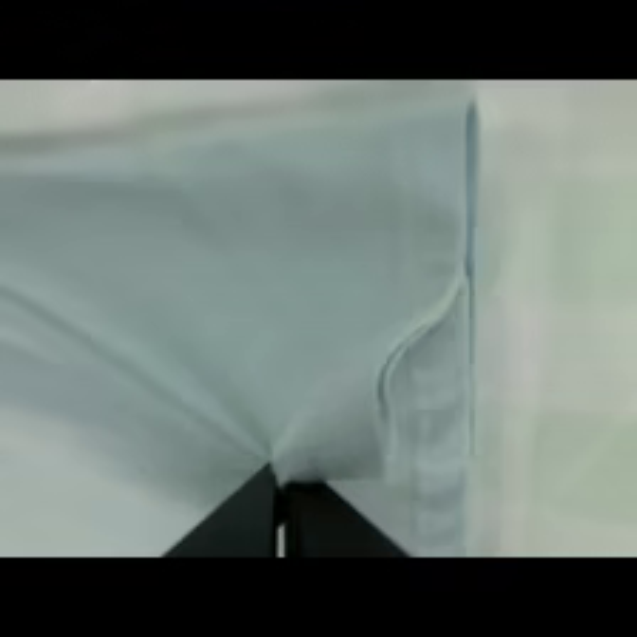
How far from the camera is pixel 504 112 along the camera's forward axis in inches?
7.78

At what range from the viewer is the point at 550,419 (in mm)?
225

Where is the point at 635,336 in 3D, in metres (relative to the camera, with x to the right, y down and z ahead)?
(0.110, -0.005, 0.201)

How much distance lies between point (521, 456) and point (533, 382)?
0.030 metres

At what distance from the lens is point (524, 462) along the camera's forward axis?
235 mm

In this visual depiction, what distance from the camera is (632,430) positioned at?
0.699 feet

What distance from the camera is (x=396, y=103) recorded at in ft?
0.698

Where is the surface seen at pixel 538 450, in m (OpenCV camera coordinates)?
(0.093, 0.034, 0.230)

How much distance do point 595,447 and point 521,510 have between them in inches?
1.48

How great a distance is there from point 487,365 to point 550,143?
0.249ft

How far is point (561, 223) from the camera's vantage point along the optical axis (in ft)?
0.652

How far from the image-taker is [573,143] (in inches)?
7.48

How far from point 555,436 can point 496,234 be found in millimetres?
73

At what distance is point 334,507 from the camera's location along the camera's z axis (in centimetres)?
15.8

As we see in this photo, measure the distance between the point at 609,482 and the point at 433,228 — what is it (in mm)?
104

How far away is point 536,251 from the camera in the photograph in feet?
0.680

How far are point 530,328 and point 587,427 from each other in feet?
0.127

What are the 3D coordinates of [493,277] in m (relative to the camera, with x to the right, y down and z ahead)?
(0.072, -0.026, 0.217)
